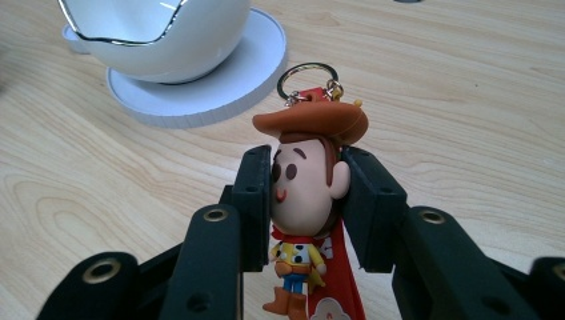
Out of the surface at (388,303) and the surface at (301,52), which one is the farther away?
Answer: The surface at (301,52), I'd say.
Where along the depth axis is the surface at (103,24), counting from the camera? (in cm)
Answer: Roughly 23.6 cm from the viewpoint.
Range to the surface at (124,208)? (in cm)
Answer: Somewhere near 19.8 cm.
